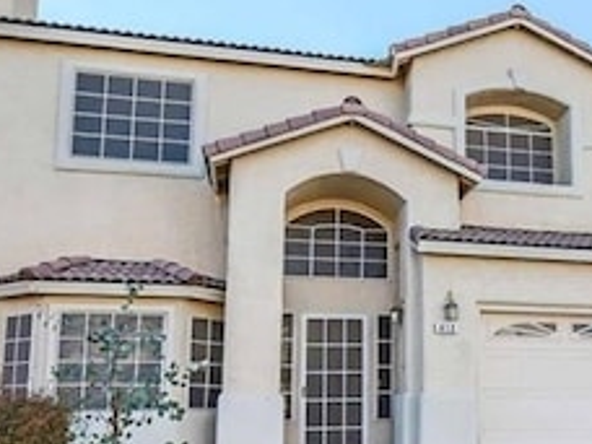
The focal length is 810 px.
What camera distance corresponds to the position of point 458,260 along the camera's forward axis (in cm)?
1260

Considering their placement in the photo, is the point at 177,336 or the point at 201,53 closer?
the point at 177,336

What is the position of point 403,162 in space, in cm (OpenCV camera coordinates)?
(184, -100, 1353)

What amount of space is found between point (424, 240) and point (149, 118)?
18.6 ft

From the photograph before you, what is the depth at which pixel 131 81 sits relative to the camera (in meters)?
15.4

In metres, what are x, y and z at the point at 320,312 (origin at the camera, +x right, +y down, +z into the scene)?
(0.48, 1.56, 13.91)

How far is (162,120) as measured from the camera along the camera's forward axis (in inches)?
602

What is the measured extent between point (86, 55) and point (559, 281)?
9.08 m

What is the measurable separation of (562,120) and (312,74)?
4.93 m

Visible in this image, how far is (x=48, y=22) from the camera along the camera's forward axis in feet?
50.0

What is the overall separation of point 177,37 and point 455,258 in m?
6.56

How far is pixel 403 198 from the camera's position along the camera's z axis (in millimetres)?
13416

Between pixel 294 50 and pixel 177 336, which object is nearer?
pixel 177 336

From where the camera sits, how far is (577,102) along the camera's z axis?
1527cm

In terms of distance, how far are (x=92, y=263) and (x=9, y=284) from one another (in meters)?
1.21

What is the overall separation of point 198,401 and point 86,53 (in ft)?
21.1

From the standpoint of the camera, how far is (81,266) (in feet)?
44.3

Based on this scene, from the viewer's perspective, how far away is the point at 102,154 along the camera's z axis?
1505 centimetres

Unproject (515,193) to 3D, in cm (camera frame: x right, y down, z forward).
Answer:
(416, -55, 1485)

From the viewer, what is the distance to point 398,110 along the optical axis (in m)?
15.6
